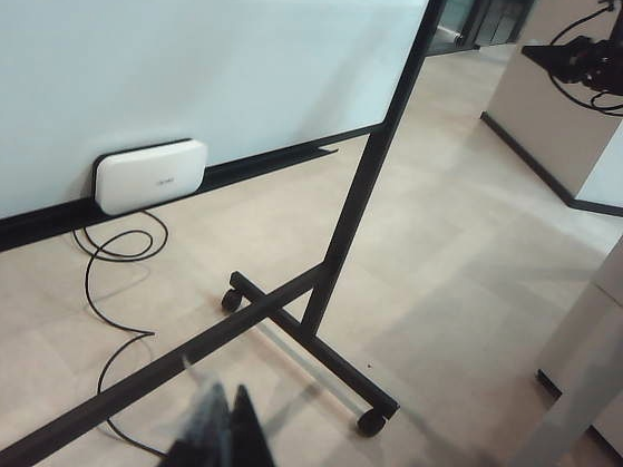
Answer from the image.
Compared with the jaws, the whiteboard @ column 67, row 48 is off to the left.
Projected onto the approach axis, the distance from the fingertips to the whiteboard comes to 14 inches.
